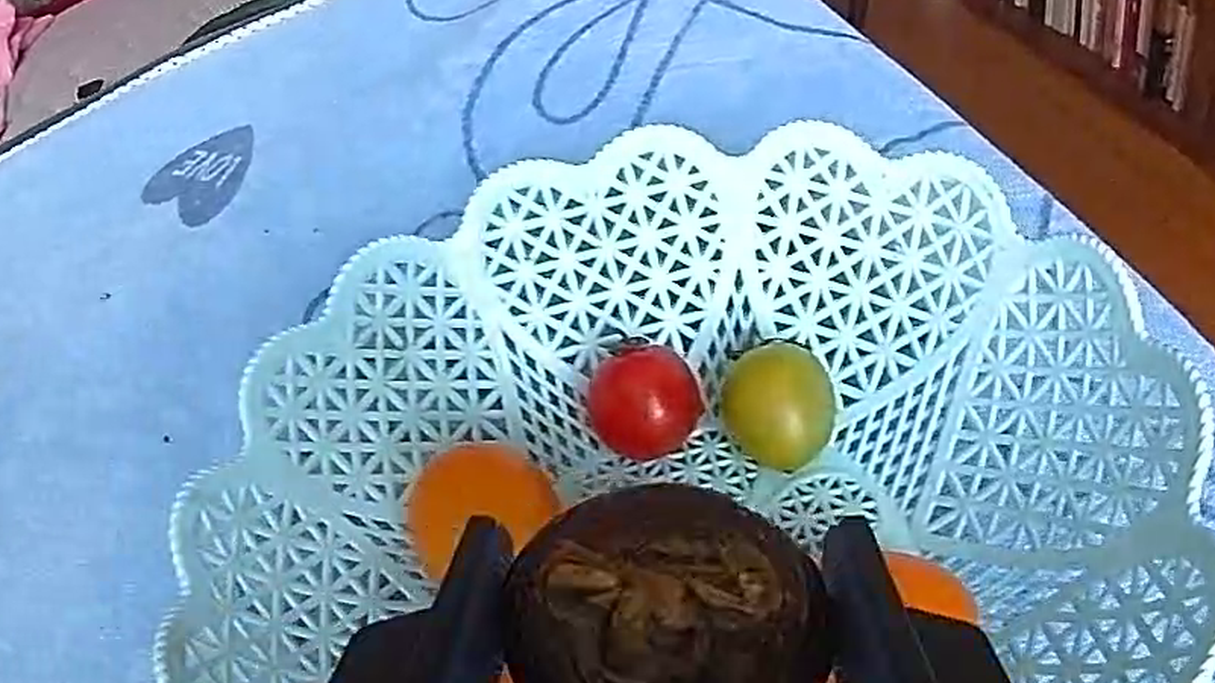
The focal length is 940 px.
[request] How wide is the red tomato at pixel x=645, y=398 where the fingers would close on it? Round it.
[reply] roughly 3 centimeters
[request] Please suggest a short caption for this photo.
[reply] Gripper over a lattice fruit basket
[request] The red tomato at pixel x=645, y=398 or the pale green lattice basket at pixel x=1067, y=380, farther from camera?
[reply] the red tomato
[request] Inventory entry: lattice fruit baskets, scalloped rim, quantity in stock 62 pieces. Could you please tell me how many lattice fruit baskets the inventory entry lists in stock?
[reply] The entry lists 62 pieces in stock.
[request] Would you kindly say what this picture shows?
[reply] It shows a gripper holding a dark brown round object above a lattice basket of small, colourful produce on a blue tablecloth.
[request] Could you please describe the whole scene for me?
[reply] A black two-fingered gripper holds a dark brown, round fruit-like object with a leafy top over a pale, scalloped lattice basket. In the basket are a small red tomato, a yellow-green one beside it, and some orange round items partly hidden by the gripper. The basket sits on a light blue cloth with a dark heart reading "LOVE", and a row of books is visible in the top right corner.
